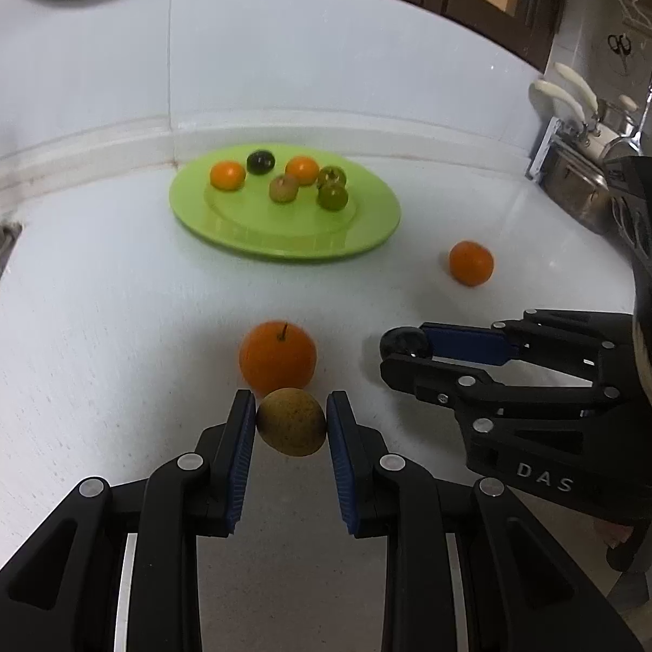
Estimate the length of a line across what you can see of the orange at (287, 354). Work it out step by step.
True size: about 3.9 cm
Edges: (239, 363), (315, 349)
Size in pixels = sqrt((315 - 239)^2 + (363 - 349)^2) = 77 px
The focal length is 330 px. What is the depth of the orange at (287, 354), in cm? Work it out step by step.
Depth = focal length * true size / size in pixels = 330 * 3.9 / 77 = 16.7 cm
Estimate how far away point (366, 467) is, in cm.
7.8
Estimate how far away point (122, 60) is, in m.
0.243
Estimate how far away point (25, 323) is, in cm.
18.5
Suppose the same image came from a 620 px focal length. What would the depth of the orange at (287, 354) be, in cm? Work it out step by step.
Depth = focal length * true size / size in pixels = 620 * 3.9 / 77 = 31.4 cm
